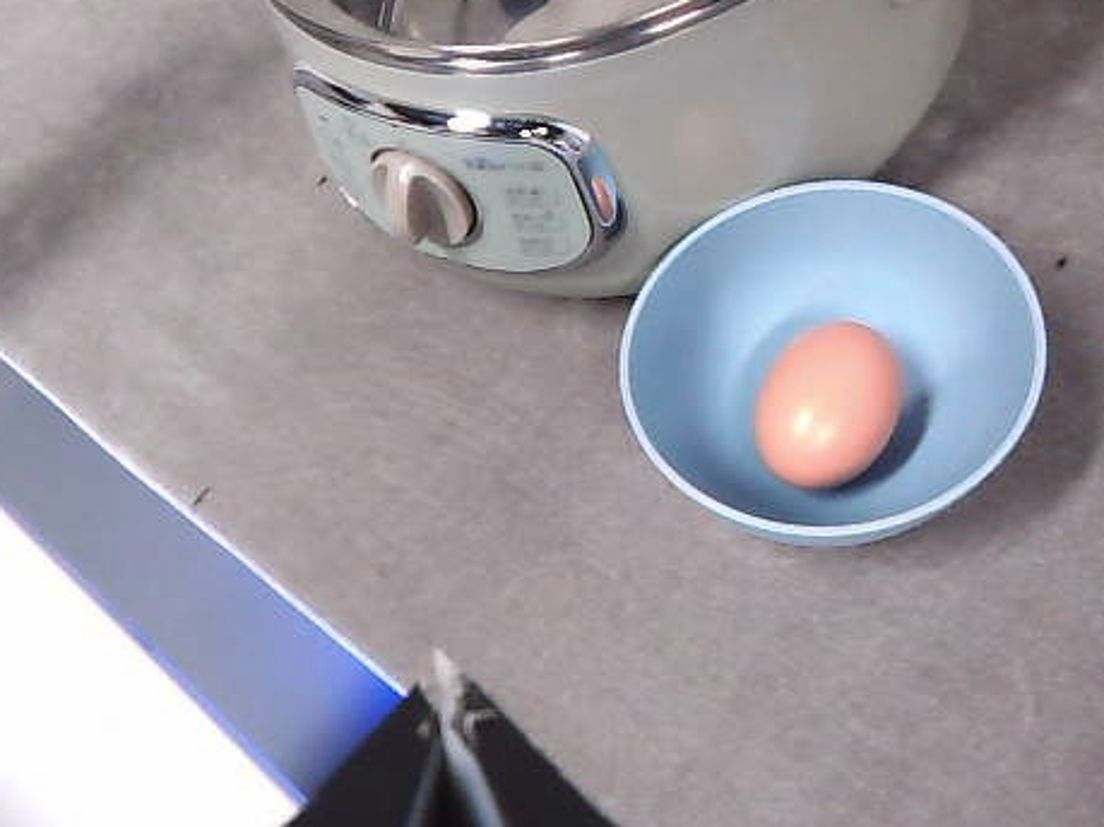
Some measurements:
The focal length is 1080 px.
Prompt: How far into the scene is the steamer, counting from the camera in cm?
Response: 32.5 cm.

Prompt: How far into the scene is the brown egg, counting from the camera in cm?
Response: 33.6 cm.

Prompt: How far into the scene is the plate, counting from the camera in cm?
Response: 37.4 cm.

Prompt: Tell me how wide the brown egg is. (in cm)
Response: 4.1 cm.

